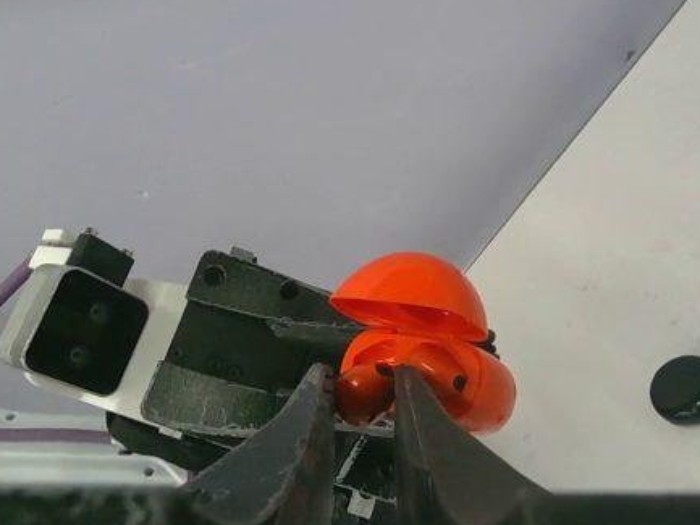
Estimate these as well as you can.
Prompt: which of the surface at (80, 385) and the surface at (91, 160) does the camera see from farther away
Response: surface at (91, 160)

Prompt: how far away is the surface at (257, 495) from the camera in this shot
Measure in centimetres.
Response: 7.4

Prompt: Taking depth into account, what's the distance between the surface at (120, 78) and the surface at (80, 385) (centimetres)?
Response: 44.6

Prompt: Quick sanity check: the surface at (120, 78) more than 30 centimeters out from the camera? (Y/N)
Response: Y.

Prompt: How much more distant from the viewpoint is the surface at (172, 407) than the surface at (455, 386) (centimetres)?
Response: 7.4

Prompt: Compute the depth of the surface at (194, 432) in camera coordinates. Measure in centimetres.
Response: 22.3

